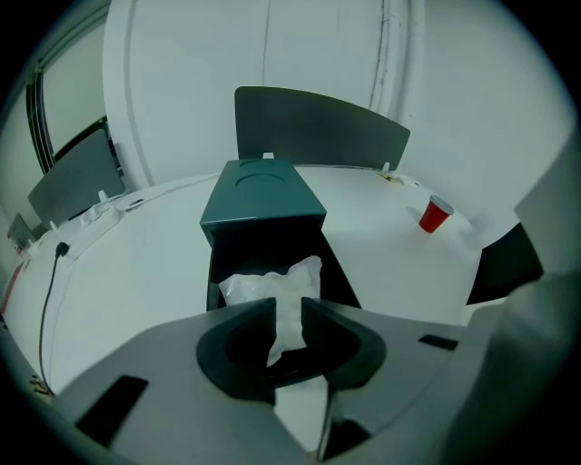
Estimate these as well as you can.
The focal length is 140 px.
Query: what is distance of pixel [248, 292] to the camera
[A] 26 centimeters [B] 12 centimeters [C] 38 centimeters [D] 18 centimeters
Result: B
Query: For the log: distance between the tray at [338, 273] and the box at [264, 196]?
[A] 13 centimeters [B] 7 centimeters
Result: A
Query: 6 centimeters: is the bag at [271, 289] farther than that from the camera?
[A] Yes [B] No
Result: A
Query: What's the distance from my viewpoint to the tray at [338, 273]?
[A] 13 centimeters [B] 47 centimeters [C] 25 centimeters
Result: A
Query: Is the box at [264, 196] further back in the scene than pixel [400, 182]?
[A] Yes [B] No
Result: B
Query: depth from camera for the dark partition panel at [318, 126]
[A] 80 centimeters [B] 39 centimeters
Result: B
Query: How far is pixel [386, 163] from where the picture was taken?
[A] 13 centimeters [B] 28 centimeters [C] 58 centimeters [D] 120 centimeters
Result: C
Query: Of the two, pixel [317, 157] and pixel [240, 178], which is closest to the camera?
[A] pixel [317, 157] [B] pixel [240, 178]
Result: B
